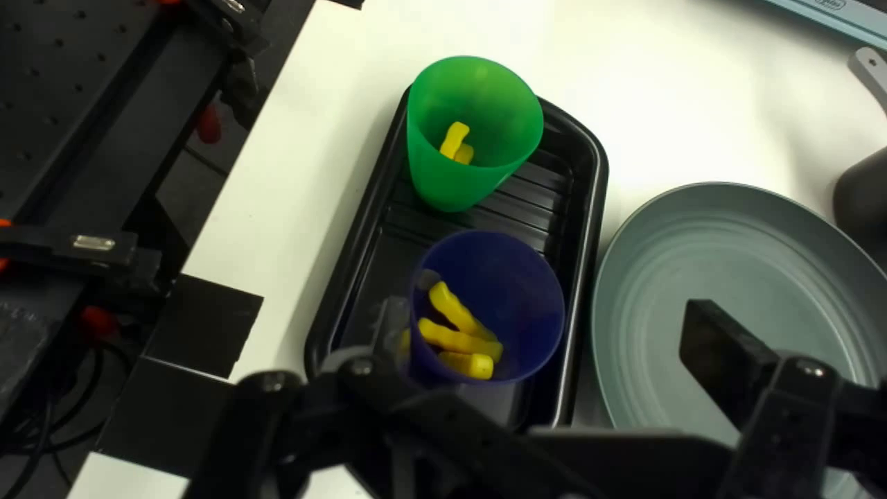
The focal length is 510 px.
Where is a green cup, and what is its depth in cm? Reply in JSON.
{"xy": [484, 132], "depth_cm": 33.5}
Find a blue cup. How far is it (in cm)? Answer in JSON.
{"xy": [515, 299], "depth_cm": 28.4}
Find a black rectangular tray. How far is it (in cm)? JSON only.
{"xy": [377, 276], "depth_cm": 31.7}
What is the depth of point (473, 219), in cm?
34.7
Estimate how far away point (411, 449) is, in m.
0.091
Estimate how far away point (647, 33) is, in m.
0.456
